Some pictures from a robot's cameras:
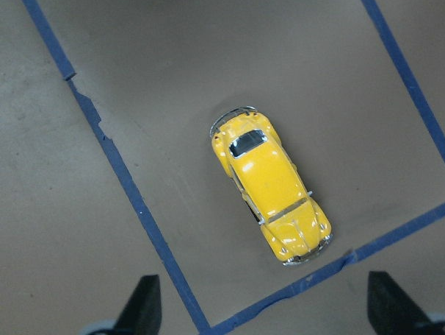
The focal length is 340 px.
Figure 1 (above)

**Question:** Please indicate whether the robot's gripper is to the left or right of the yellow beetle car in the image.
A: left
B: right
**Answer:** A

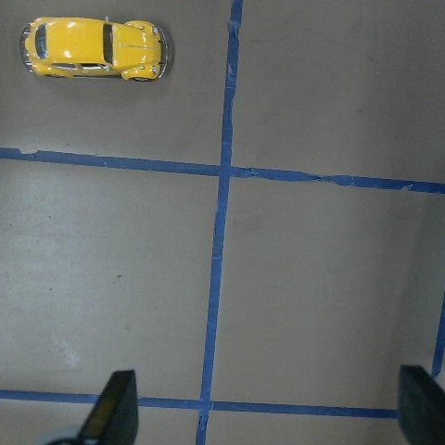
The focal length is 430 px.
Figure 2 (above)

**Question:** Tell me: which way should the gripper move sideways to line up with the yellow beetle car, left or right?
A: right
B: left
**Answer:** B

